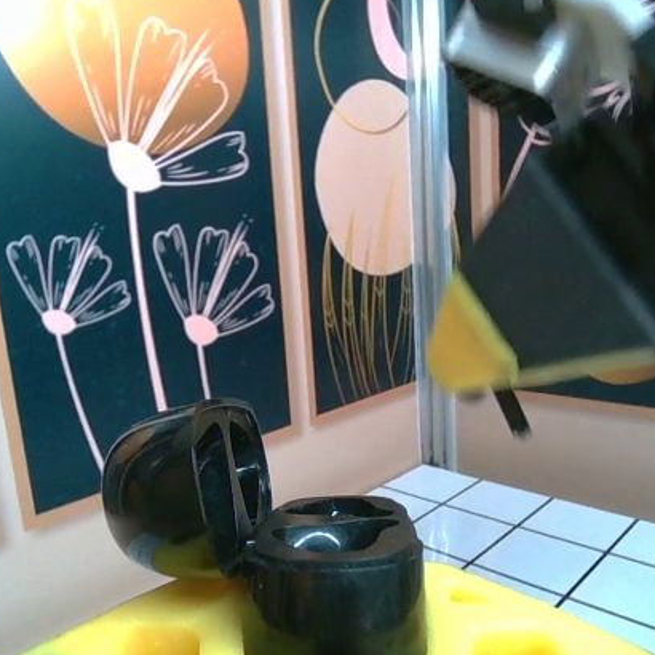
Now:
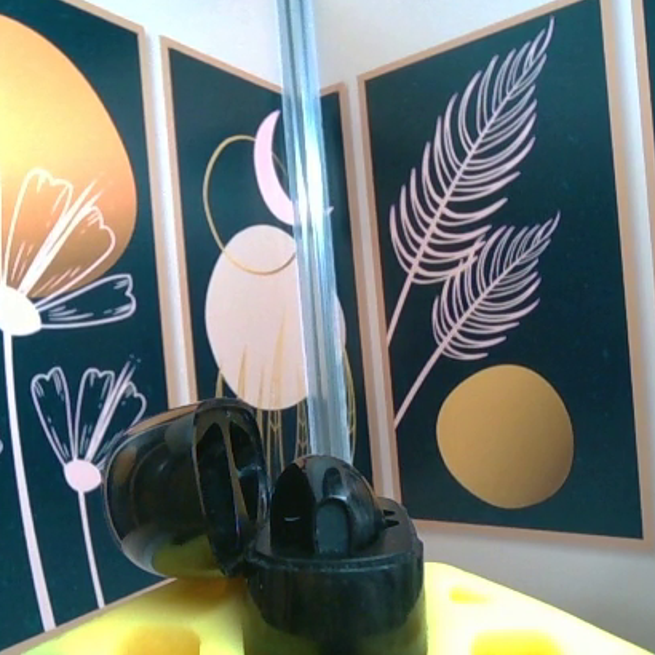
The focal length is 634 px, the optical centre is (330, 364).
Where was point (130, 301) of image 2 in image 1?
[242, 159]
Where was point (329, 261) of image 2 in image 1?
[442, 120]
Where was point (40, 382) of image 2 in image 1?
[161, 239]
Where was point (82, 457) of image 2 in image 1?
[200, 313]
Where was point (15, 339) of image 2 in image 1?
[137, 195]
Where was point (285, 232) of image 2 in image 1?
[397, 87]
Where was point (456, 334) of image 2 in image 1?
hidden
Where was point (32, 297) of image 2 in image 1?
[152, 154]
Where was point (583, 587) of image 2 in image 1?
out of view
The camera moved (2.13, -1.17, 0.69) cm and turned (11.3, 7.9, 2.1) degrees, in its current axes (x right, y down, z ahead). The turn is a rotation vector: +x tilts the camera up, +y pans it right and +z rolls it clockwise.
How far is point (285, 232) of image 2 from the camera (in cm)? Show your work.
Match in image 1: (397, 87)
Lens distortion: small
With the camera's turn undone = (397, 87) rotated by (-11.3, -7.9, -2.1) degrees = (300, 226)
Parallax in x = 300 − 285 = 15 px
Pixels from centre = 300 − 330 = -30 px
Depth = (focal length × move right − pixels from centre × move ahead) ÷ parallax = (634 × 2.13 − (-30) × 0.69) ÷ 15 = (1350.42 − (-20.7)) ÷ 15 = 1371.12 ÷ 15 = 91.4 cm
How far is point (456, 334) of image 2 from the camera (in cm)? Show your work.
Match in image 1: hidden, so can't triangulate
Depth ≈ 82.1 cm
